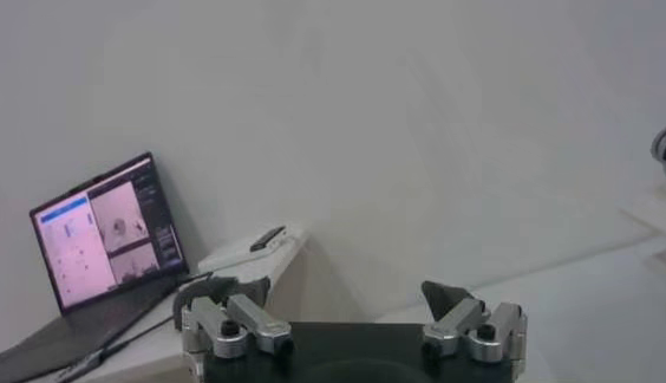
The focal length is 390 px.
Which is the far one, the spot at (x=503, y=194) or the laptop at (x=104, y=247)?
The laptop at (x=104, y=247)
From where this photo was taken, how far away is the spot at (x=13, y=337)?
97 centimeters
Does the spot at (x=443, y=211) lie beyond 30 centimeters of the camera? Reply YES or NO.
YES
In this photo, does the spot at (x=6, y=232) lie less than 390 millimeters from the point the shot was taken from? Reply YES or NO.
NO
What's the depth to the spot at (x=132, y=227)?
77 centimeters
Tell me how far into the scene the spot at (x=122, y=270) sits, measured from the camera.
78 centimeters
